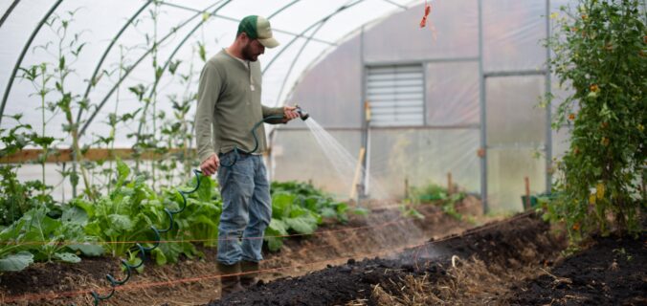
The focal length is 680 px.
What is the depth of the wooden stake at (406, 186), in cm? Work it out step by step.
Endpoints: (406, 177), (406, 198)
True size ≈ 31.6 cm
Size in the image = 198 − 177 = 21 px
Distance = focal length × true size ÷ size in the image = 680 × 31.6 ÷ 21 = 1023.2 cm
